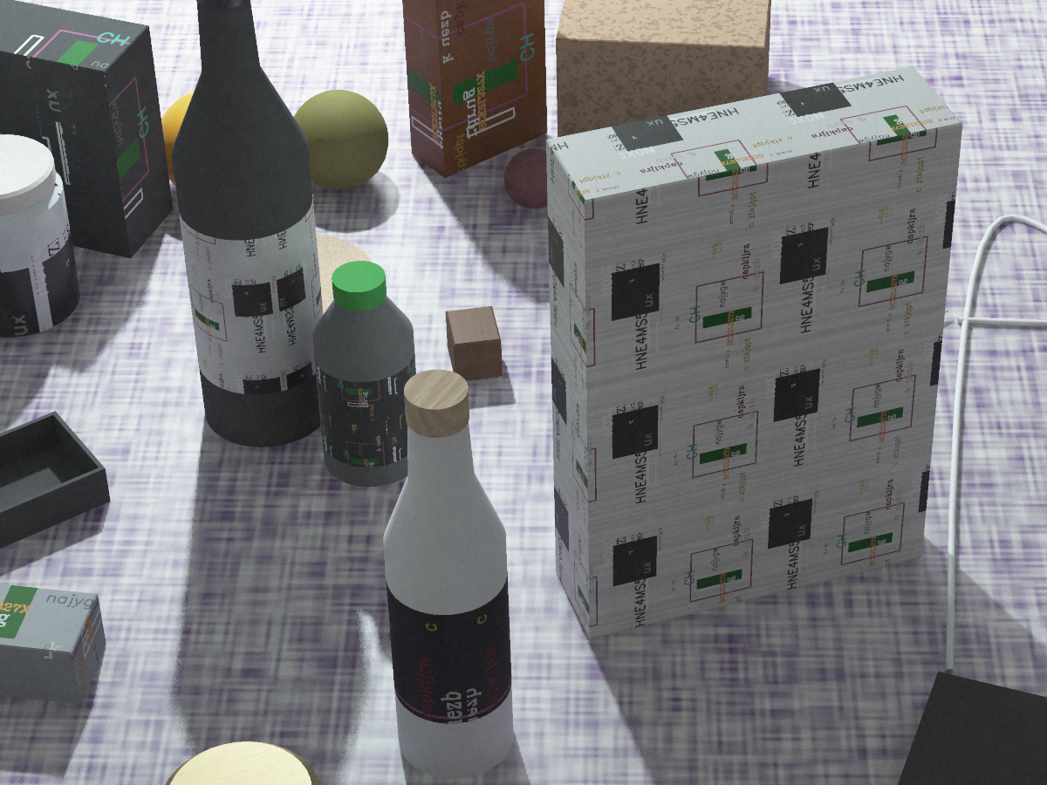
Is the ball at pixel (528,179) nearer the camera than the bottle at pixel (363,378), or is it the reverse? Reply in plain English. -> Of the bottle at pixel (363,378) and the ball at pixel (528,179), the one nearer the lens is the bottle.
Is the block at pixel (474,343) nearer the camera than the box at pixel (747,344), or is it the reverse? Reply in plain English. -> Of the box at pixel (747,344) and the block at pixel (474,343), the one nearer the lens is the box.
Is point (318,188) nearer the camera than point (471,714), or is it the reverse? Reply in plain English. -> Of point (471,714) and point (318,188), the one nearer the lens is point (471,714).
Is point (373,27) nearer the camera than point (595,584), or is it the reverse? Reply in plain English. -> Of point (595,584) and point (373,27), the one nearer the lens is point (595,584).
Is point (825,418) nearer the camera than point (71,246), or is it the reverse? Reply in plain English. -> Of point (71,246) and point (825,418), the one nearer the lens is point (825,418).
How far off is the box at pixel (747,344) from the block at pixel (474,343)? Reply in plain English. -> A straight line from the block at pixel (474,343) to the box at pixel (747,344) would be 1.0 ft long.
